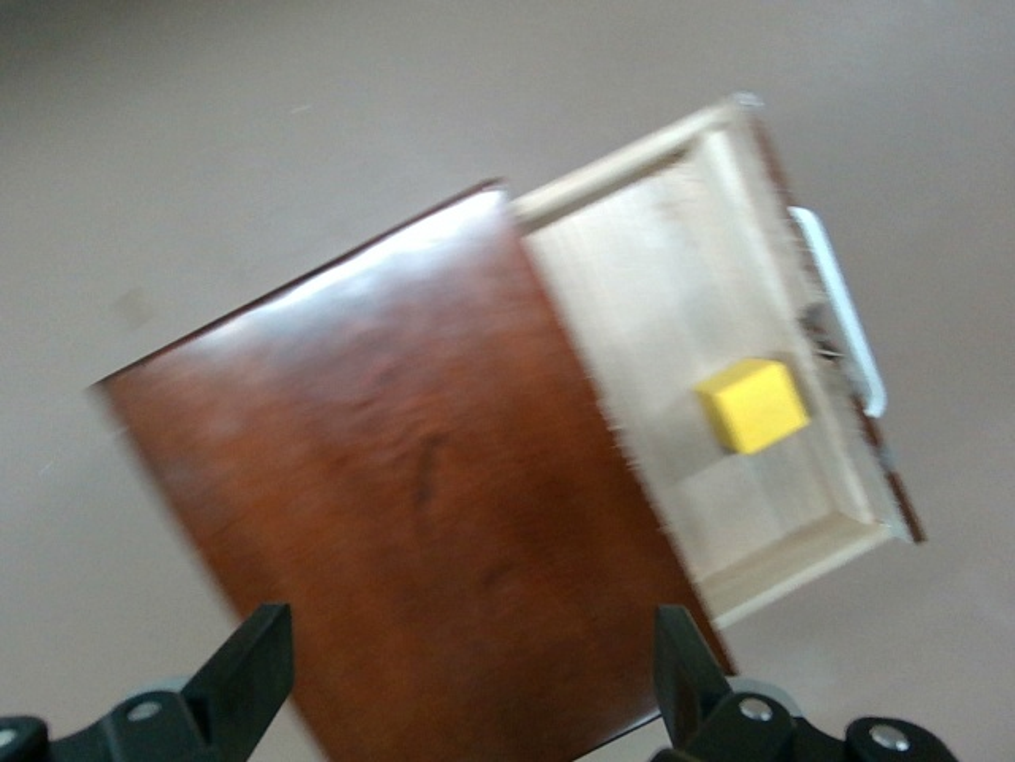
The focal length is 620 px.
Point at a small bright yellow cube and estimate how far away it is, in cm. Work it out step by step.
Position in the image: (752, 400)
Edges: (713, 424), (793, 384)
Size in pixels = sqrt((793 - 713)^2 + (424 - 384)^2) = 89 px
Real size ≈ 6.0 cm
Distance from the camera = focal length * real size / size in pixels = 620 * 6.0 / 89 = 41.8 cm
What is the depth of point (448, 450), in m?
0.36
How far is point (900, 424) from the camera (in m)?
0.59
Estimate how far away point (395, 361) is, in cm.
35.0
